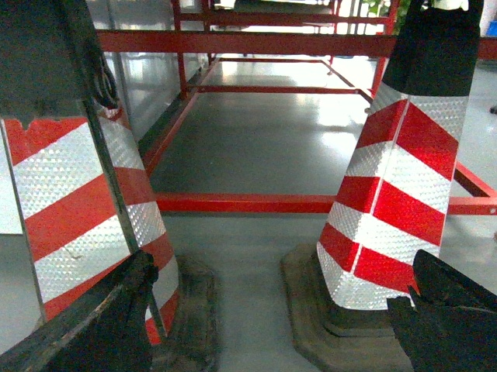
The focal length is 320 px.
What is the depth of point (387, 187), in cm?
51.7
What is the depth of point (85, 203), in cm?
40.9
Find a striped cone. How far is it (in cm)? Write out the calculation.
Pixel: (389, 209)
Edge pixels: (361, 134), (453, 170)
Size in the image = sqrt((453 - 361)^2 + (170 - 134)^2) = 99 px
Real size: about 16.1 cm
Depth = focal length * real size / size in the image = 320 * 16.1 / 99 = 52.0 cm
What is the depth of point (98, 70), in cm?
38.5
